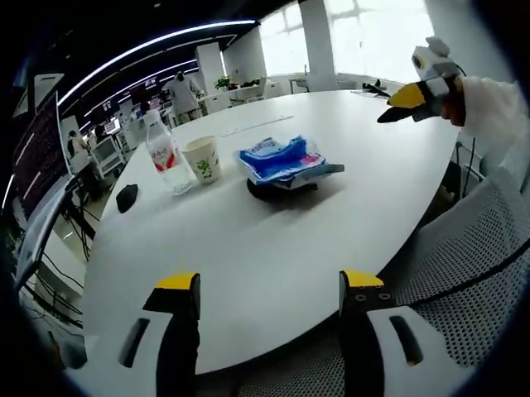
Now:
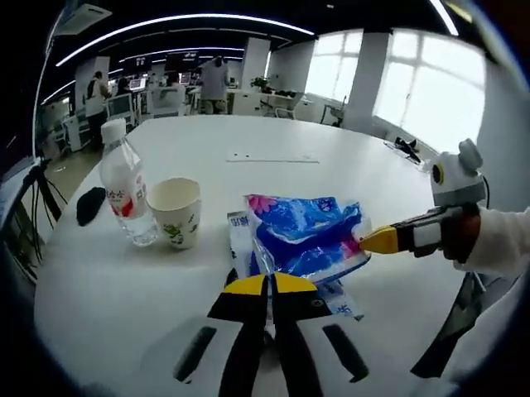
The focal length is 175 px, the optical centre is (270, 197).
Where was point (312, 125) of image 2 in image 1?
[281, 97]
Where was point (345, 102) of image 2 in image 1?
[307, 70]
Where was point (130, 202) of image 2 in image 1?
[172, 155]
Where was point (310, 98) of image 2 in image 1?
[275, 79]
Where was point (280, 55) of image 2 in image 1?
[231, 52]
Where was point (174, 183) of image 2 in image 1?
[195, 141]
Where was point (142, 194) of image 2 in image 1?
[178, 150]
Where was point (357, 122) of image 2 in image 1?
[324, 84]
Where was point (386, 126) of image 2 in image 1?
[351, 78]
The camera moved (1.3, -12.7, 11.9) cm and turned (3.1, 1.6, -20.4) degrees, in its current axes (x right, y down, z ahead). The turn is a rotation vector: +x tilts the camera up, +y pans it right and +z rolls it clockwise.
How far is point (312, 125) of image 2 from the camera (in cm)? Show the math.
Same point in image 1: (281, 97)
Lens distortion: too large to triangulate
Depth ≈ 100.3 cm
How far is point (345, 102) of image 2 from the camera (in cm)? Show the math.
Same point in image 1: (307, 70)
Lens distortion: too large to triangulate
Depth ≈ 278.2 cm
